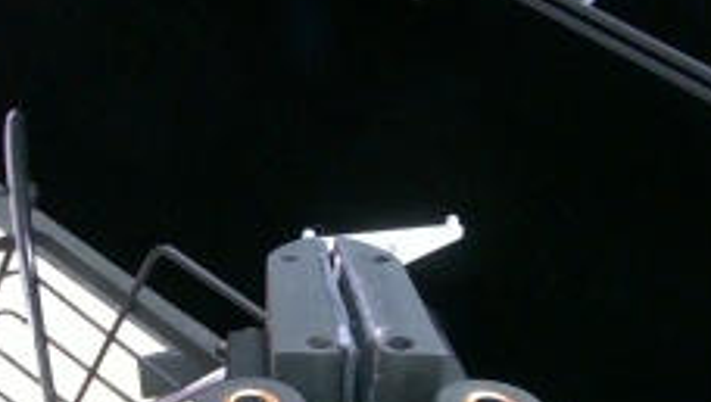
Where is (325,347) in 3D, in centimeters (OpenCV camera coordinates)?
(-0.4, 1.8, 8.3)

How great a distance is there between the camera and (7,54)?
1374 mm

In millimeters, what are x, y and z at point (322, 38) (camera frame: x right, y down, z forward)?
(-61, -282, 1209)

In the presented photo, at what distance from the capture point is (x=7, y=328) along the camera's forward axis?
1.171 ft

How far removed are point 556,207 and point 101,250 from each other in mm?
914

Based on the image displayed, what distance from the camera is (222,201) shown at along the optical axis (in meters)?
1.32

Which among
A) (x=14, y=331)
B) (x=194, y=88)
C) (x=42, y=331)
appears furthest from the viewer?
(x=194, y=88)

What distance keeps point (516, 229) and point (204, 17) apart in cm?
67.7

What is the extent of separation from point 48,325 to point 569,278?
38.00 inches

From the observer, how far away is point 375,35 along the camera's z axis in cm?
118.4

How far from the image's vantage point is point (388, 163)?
122.2 centimetres

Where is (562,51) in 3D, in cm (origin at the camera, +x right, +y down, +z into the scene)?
(31.5, -22.9, 111.3)

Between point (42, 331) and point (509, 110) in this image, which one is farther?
point (509, 110)

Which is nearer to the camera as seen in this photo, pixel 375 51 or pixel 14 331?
pixel 14 331

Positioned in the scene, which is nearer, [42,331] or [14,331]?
[42,331]

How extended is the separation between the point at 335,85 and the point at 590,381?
2.227 feet

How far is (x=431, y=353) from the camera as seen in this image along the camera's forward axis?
8.1 cm

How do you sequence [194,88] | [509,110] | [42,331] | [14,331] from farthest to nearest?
[194,88] > [509,110] > [14,331] > [42,331]

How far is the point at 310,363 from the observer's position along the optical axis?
3.21 inches

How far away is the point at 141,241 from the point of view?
1383 mm

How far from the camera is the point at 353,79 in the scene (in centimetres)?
120.9

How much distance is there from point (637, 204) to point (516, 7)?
0.36 m

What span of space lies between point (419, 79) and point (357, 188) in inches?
8.62
